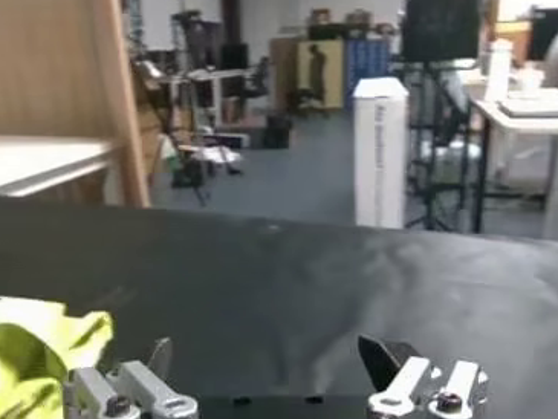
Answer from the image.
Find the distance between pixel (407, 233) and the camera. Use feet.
1.9 ft.
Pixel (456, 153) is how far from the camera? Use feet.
12.2 ft.
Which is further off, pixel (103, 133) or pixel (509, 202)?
Pixel (509, 202).
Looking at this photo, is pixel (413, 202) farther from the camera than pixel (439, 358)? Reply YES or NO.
YES.
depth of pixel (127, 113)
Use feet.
4.0 ft.
